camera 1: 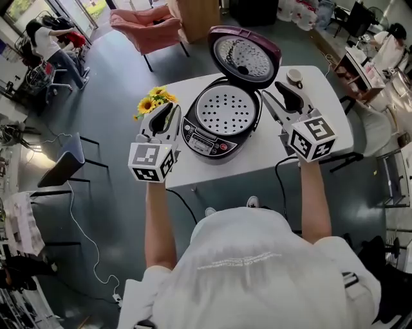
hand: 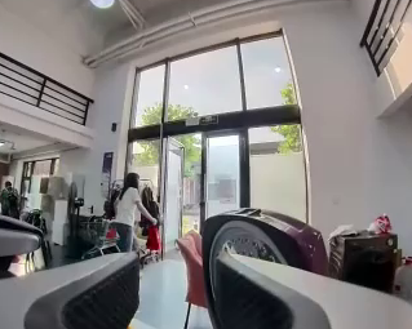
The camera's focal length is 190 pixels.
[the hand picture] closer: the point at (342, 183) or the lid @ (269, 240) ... lid @ (269, 240)
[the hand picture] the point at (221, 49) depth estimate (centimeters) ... 389
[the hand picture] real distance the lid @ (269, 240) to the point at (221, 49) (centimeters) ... 449
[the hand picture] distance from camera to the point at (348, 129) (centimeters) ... 262
